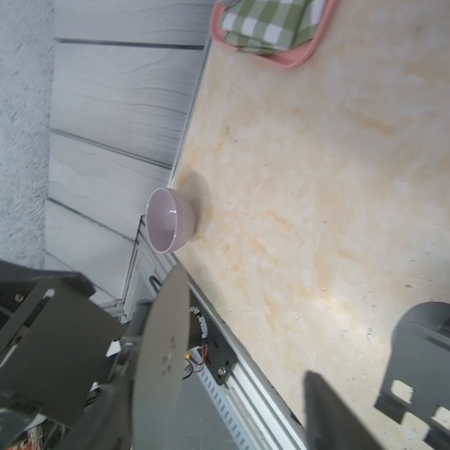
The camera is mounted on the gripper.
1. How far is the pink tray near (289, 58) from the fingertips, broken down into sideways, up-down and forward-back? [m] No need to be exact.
0.09 right, 0.12 up and 0.34 forward
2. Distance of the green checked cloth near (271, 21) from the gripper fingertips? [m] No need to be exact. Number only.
0.40
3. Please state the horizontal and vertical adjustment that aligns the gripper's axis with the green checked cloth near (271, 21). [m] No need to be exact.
0.06 right and 0.16 up
